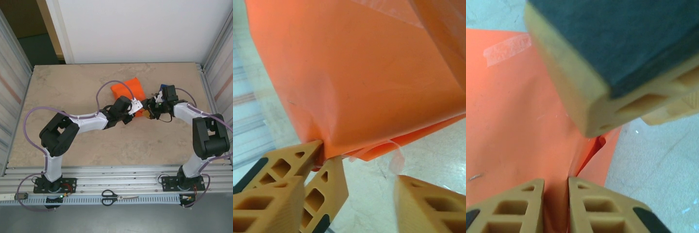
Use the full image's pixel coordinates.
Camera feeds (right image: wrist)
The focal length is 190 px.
The lateral correction needed for the tape at [508, 48] is to the left.
The distance from the camera to the tape at [508, 48] is 16.6 cm.
In the camera picture, the jaws need to travel toward the tape at [508, 48] by going up.
